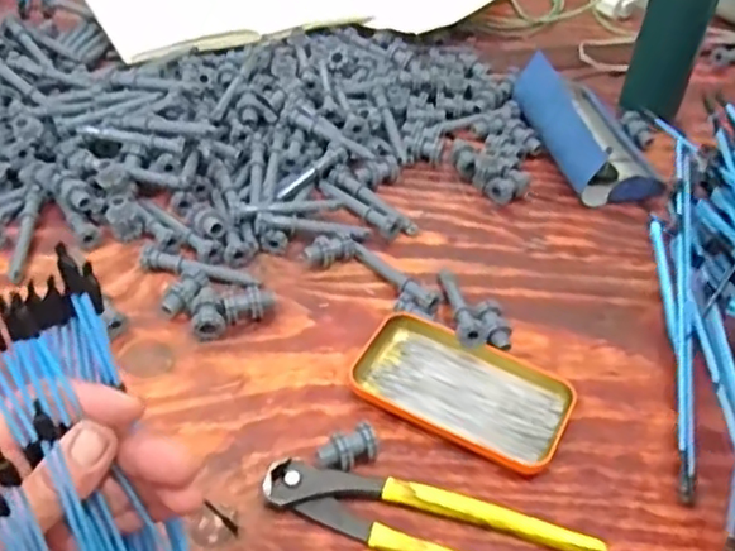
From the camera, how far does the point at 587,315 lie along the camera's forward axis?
23.38 inches

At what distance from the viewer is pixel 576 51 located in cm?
88.4

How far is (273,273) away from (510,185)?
229 millimetres

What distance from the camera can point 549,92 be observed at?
73.1 cm

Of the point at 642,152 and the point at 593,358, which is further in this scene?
the point at 642,152

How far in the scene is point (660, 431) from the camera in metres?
0.515

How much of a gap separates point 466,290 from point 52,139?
1.297 ft

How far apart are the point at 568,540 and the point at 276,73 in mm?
532

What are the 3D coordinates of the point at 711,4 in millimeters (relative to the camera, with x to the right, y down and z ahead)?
(320, -252, 694)

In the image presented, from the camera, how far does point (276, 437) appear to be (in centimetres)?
50.5

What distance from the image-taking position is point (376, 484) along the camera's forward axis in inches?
18.50

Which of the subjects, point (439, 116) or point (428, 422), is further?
point (439, 116)

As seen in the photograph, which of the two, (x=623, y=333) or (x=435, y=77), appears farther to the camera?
(x=435, y=77)

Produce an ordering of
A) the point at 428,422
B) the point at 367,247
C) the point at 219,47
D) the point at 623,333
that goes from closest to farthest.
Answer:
the point at 428,422 < the point at 623,333 < the point at 367,247 < the point at 219,47

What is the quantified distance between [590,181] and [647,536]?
320mm

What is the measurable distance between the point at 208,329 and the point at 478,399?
0.660ft

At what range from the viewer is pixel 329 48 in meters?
0.822

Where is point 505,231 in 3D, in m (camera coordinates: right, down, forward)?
(0.120, -0.038, 0.657)

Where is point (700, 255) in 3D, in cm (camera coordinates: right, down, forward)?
(26.6, -1.6, 59.6)

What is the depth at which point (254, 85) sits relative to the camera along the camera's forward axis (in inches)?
29.43

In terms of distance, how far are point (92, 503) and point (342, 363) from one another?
22.9cm

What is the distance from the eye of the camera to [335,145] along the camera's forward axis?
69.4 cm

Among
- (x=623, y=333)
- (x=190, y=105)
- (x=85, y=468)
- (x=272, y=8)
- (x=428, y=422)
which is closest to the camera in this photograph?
(x=85, y=468)
